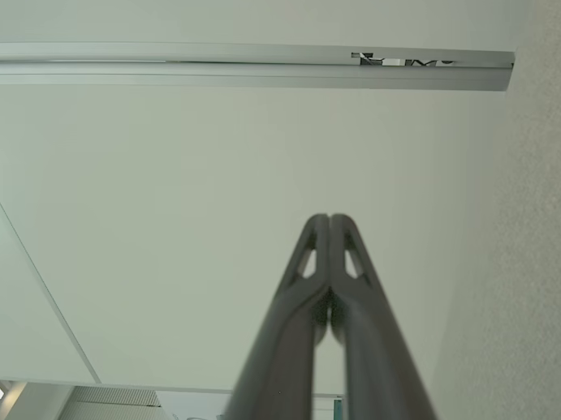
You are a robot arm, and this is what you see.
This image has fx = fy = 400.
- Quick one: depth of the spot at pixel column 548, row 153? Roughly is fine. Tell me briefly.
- Somewhere near 25 cm.
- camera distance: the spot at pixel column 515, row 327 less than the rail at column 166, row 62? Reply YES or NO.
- YES.
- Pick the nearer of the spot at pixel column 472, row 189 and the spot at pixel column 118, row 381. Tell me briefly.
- The spot at pixel column 472, row 189 is nearer the lens.
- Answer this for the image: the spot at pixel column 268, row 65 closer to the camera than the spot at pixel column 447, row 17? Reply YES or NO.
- NO.
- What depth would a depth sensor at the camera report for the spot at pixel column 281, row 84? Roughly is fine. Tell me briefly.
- 67 cm from the camera.
